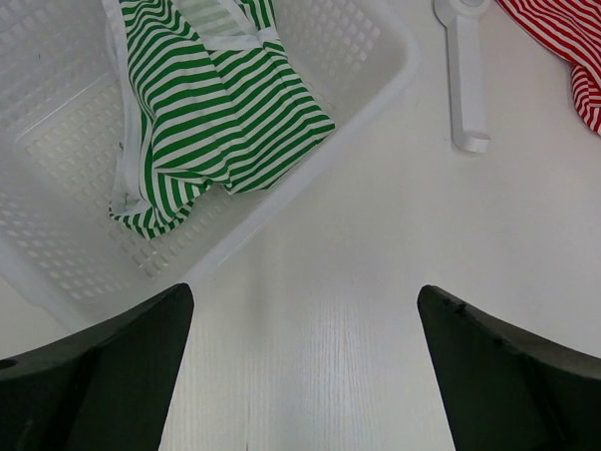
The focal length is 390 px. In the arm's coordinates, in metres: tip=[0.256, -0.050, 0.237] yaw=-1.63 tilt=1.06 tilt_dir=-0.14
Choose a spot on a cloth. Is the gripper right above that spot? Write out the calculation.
Cloth: pixel (219, 110)
Where the gripper would land: (273, 307)
Error right in the picture ~ -0.052 m
Error up in the picture ~ 0.145 m
Picture right, in the arm's axes = (cos(yaw), sin(yaw)) = (cos(-1.63), sin(-1.63)) = (-0.059, -0.998)
Picture up, in the arm's axes = (-sin(yaw), cos(yaw)) = (0.998, -0.059)
Move = error right * picture right + error up * picture up = -0.052 * (-0.059, -0.998) + 0.145 * (0.998, -0.059) = (0.148, 0.043) m
Target = tip + move = (0.256, -0.050) + (0.148, 0.043) = (0.404, -0.007) m
Distance to move = sqrt(0.148**2 + 0.043**2) = 0.154 m
Lined up (within 0.02 m)? 0.154 >= 0.02, so no
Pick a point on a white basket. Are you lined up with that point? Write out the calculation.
White basket: pixel (71, 259)
Where the gripper would land: (273, 307)
Error right in the picture ~ -0.160 m
Error up in the picture ~ 0.032 m
Picture right, in the arm's axes = (cos(yaw), sin(yaw)) = (cos(-1.63), sin(-1.63)) = (-0.059, -0.998)
Picture up, in the arm's axes = (-sin(yaw), cos(yaw)) = (0.998, -0.059)
Move = error right * picture right + error up * picture up = -0.160 * (-0.059, -0.998) + 0.032 * (0.998, -0.059) = (0.041, 0.158) m
Target = tip + move = (0.256, -0.050) + (0.041, 0.158) = (0.297, 0.108) m
Distance to move = sqrt(0.041**2 + 0.158**2) = 0.163 m
Lined up (within 0.02 m)? 0.163 >= 0.02, so no
